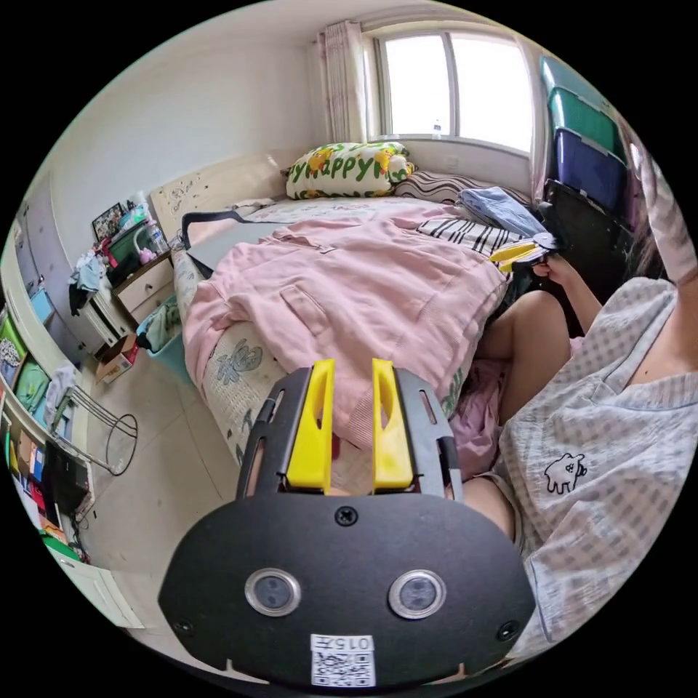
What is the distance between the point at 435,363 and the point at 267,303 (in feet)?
0.998

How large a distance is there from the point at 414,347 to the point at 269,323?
226 millimetres

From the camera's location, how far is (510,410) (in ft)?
1.456

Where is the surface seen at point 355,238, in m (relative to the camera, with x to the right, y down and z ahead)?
(0.012, -0.348, 0.549)

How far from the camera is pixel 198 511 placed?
1.703ft

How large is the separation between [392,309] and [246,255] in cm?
51.3

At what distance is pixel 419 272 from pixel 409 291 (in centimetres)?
8.8

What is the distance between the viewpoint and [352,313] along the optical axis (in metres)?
0.316

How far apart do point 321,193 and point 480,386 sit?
1.947 m

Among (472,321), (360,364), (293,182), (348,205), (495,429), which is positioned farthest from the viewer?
(293,182)

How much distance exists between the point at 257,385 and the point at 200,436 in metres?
0.779

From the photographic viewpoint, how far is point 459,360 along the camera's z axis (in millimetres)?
284

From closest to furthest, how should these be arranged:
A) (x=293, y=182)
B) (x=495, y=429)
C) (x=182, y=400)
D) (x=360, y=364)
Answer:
(x=360, y=364) → (x=495, y=429) → (x=182, y=400) → (x=293, y=182)

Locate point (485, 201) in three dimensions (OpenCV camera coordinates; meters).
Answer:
(0.630, -0.723, 0.666)

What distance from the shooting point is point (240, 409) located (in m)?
0.259

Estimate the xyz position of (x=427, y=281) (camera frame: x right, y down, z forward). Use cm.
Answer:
(15.1, -14.6, 37.5)

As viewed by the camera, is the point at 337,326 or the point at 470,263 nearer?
the point at 337,326

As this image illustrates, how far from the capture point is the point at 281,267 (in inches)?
19.01

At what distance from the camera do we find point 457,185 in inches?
41.92

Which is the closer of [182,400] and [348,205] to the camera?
[182,400]

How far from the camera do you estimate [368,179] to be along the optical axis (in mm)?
1228

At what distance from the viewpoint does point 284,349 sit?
274mm

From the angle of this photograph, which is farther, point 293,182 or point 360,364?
point 293,182
